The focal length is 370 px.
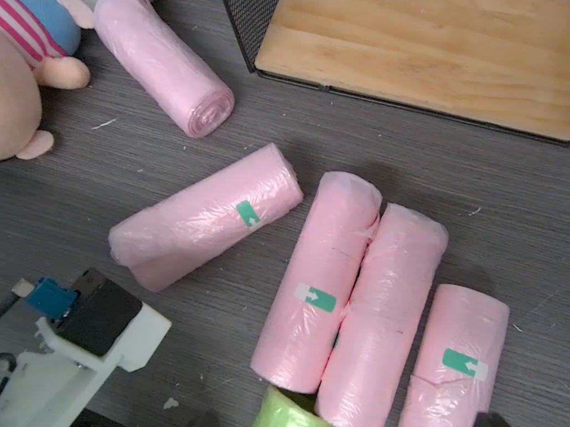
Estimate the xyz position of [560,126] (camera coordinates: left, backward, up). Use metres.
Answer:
(-0.222, -0.265, 0.066)

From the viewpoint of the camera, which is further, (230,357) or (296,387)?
(230,357)

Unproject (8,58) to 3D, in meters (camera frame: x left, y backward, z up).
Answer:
(0.211, -0.338, 0.113)

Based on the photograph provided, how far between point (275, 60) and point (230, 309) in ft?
0.675

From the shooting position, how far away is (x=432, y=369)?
214mm

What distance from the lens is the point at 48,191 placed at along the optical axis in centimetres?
37.3

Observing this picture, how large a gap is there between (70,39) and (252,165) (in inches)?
8.72

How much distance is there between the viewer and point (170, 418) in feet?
0.948

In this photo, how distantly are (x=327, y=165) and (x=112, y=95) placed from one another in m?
0.217

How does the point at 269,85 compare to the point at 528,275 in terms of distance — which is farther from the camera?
the point at 269,85

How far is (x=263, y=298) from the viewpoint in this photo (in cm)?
29.7

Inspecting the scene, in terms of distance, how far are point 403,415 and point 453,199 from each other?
6.11 inches

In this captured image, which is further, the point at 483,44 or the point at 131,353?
the point at 483,44

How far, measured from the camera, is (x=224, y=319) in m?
0.300

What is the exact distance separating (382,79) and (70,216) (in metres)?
0.291

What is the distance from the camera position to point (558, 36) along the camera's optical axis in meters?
0.285

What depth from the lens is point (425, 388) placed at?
0.696 feet

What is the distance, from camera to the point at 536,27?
292mm

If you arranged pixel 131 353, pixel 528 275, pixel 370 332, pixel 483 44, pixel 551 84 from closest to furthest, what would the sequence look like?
pixel 131 353 < pixel 370 332 < pixel 528 275 < pixel 551 84 < pixel 483 44

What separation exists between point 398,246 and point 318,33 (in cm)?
20.9

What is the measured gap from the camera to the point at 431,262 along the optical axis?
227mm

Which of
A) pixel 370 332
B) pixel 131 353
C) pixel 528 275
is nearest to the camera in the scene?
pixel 131 353

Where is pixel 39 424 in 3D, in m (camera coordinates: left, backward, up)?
(0.106, -0.187, -0.088)
